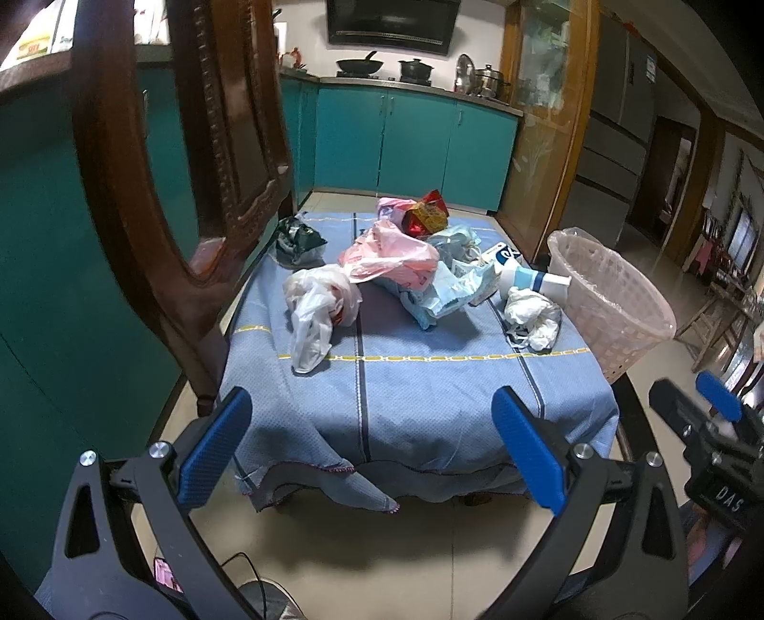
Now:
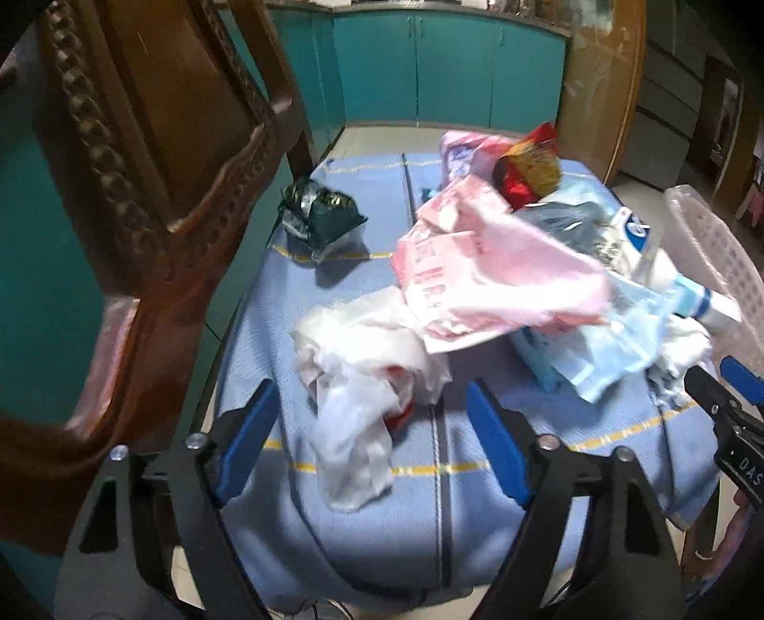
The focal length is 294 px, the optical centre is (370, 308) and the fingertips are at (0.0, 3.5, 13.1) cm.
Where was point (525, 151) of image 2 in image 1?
[420, 206]
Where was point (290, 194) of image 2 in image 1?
[284, 224]
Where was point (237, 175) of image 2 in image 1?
[261, 205]
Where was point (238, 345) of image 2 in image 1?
[251, 291]
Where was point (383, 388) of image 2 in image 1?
[329, 294]
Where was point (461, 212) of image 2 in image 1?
[374, 233]
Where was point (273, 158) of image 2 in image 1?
[276, 202]
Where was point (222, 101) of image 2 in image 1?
[257, 163]
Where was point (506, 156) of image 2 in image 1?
[410, 210]
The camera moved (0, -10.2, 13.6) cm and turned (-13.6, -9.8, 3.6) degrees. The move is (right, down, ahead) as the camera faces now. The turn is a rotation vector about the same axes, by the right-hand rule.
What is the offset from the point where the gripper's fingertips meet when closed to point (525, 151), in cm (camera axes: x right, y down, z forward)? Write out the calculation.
In image 1: (420, 206)
Lens distortion: too large to triangulate
Estimated depth ~ 16.6 cm
Right of the camera ~ 11.0 cm
Down from the camera ~ -11.2 cm
From the fingertips = (right, down, depth) - fingertips = (11.0, -11.2, 16.6) - (0.0, 3.5, 13.1) = (11.0, -14.7, 3.5) cm
Is that point where the fingertips would close? no
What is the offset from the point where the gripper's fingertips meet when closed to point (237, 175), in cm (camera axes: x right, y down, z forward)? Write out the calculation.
In image 1: (261, 205)
Lens distortion: significant, but it mostly cancels in the depth
Without the rotation = (261, 205) rotated by (13.6, 9.8, -3.6) degrees = (298, 132)
Shift in x = 298 - 237 = 61 px
Pixels from centre = 298 - 370 = -72 px
Depth = (focal length * move right - pixels from centre * move ahead) / shift = (294 * 0 - (-72) * 13.6) / 61 = (0 - (-979.2)) / 61 = 979.2 / 61 = 16.1 cm
Right of the camera ~ -8.6 cm
Down from the camera ~ -8.6 cm
From the fingertips = (right, down, depth) - fingertips = (-8.6, -8.6, 16.1) - (0.0, 3.5, 13.1) = (-8.6, -12.1, 3.0) cm
Is that point where the fingertips would close? no
